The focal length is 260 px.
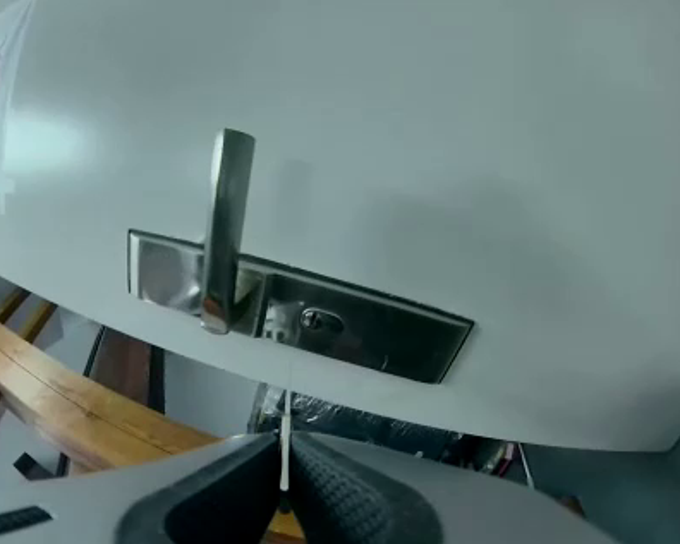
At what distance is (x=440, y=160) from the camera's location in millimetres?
199

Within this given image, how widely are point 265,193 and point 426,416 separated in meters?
0.28

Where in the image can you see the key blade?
[285,443]

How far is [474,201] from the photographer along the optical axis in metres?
0.21

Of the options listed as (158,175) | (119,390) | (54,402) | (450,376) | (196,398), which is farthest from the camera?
(196,398)

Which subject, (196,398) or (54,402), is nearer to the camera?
(54,402)

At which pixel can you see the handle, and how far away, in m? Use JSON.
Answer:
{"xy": [232, 227], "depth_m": 0.150}

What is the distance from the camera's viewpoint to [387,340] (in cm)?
23.3

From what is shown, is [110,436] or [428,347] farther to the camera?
[110,436]

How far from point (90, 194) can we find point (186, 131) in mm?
136

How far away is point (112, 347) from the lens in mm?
696

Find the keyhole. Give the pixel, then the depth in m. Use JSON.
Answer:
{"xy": [318, 323], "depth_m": 0.228}

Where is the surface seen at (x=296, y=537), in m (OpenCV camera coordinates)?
(-0.051, 0.455, 0.305)

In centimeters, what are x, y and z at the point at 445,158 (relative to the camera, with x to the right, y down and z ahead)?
(8.3, -8.8, 19.9)

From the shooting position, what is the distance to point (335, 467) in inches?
2.70

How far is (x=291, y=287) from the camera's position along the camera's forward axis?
0.22 meters

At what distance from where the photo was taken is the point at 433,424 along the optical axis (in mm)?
269

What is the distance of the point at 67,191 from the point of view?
19.3 cm

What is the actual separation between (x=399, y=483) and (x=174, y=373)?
2.33m

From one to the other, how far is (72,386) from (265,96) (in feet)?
2.30
